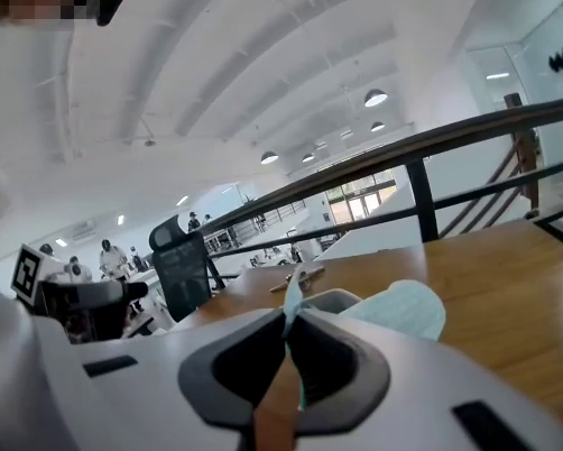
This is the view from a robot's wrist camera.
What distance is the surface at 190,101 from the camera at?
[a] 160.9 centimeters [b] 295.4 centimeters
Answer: b
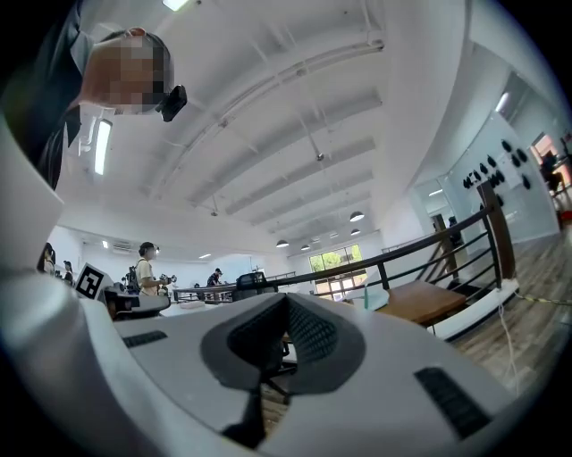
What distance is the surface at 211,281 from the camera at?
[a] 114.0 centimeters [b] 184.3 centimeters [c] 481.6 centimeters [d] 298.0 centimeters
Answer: c
